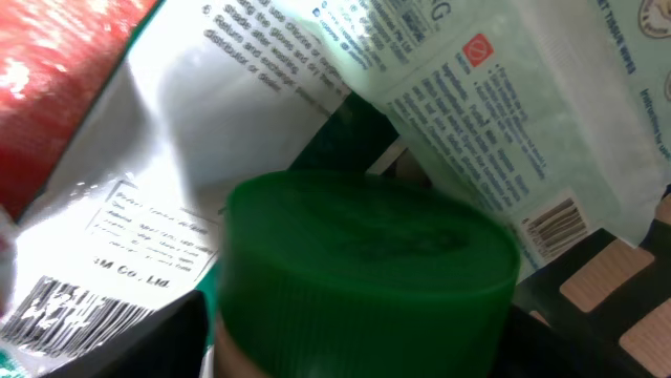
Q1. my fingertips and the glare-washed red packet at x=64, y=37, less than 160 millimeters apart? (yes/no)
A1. Yes.

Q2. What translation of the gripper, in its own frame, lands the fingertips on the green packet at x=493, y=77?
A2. Right 34 millimeters, up 62 millimeters, forward 5 millimeters.

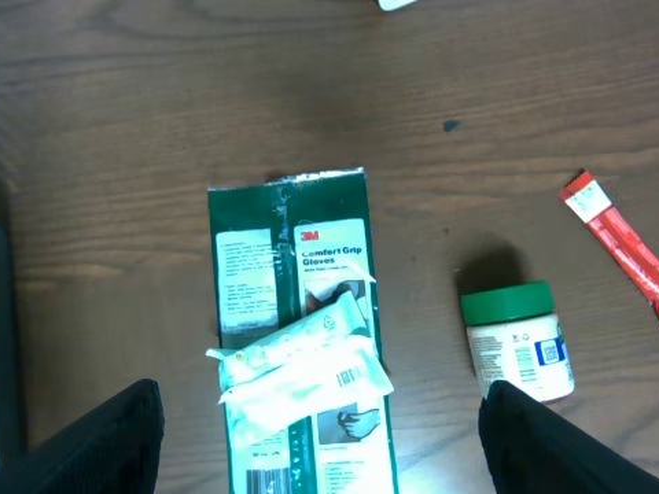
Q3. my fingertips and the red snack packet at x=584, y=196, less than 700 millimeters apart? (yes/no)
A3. Yes.

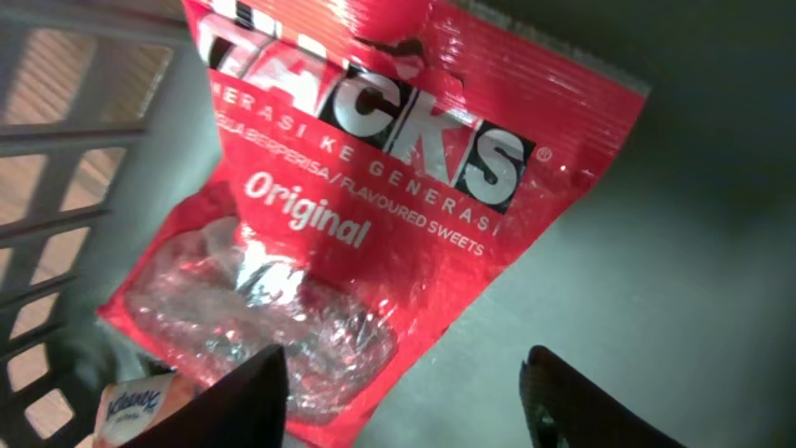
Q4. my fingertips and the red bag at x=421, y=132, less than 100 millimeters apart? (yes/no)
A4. Yes.

